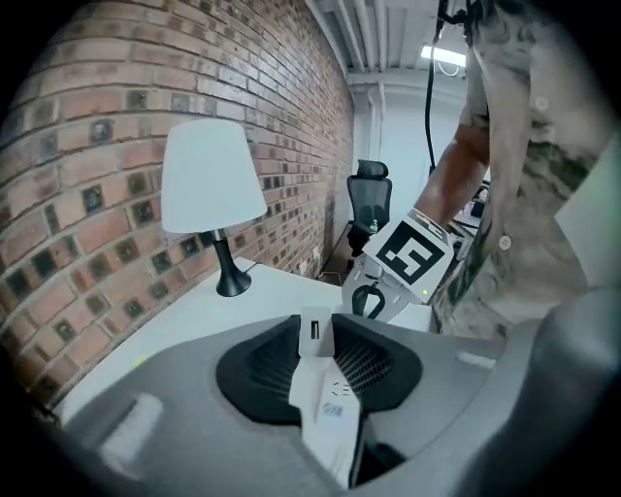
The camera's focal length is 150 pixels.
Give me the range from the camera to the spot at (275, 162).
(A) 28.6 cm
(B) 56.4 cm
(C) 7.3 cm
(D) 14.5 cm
(B)
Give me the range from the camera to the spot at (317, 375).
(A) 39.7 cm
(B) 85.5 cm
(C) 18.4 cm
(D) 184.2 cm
(C)
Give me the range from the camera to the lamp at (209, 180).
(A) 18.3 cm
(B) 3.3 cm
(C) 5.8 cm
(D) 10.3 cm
(A)
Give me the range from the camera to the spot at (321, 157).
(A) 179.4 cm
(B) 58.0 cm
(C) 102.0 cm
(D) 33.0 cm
(C)
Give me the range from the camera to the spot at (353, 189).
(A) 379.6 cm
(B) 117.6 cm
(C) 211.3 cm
(B)
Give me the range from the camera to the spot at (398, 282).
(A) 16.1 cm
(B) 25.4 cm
(A)
